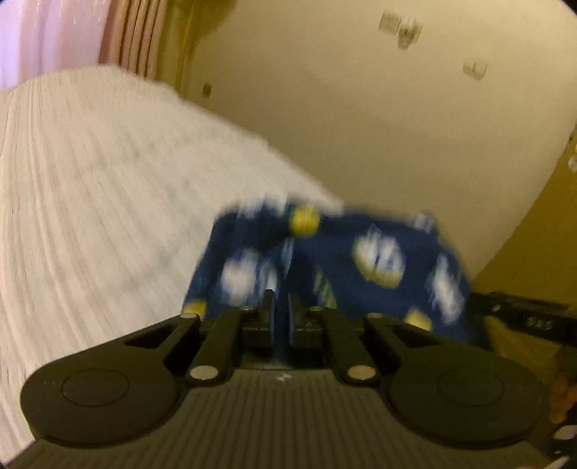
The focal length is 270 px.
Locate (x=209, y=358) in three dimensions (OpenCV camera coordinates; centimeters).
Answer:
(-2.1, 3.1, 7.1)

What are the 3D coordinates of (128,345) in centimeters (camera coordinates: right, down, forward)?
(-4.9, 3.1, 7.4)

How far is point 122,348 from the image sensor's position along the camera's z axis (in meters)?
0.068

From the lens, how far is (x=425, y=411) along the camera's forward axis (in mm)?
47

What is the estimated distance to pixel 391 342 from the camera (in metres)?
0.077

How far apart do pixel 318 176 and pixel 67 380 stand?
1.197 metres

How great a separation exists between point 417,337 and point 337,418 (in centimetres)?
4.7

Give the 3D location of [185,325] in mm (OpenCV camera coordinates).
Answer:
(-33, 27, 88)

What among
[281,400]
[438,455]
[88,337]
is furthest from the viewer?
[88,337]

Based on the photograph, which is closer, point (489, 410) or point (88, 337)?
point (489, 410)

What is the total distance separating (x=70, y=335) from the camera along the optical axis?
0.160m

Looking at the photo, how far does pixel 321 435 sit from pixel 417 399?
0.95 inches

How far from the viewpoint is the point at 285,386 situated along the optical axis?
0.060 metres

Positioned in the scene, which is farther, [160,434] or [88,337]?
[88,337]

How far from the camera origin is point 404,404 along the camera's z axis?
0.165 ft

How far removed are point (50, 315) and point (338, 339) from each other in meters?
0.223

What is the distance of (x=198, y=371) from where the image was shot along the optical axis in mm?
64

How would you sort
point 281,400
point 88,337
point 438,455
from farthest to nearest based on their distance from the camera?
point 88,337, point 281,400, point 438,455

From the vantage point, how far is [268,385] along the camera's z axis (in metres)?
0.060

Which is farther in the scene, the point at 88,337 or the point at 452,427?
the point at 88,337

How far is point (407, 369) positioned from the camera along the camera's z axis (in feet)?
0.203
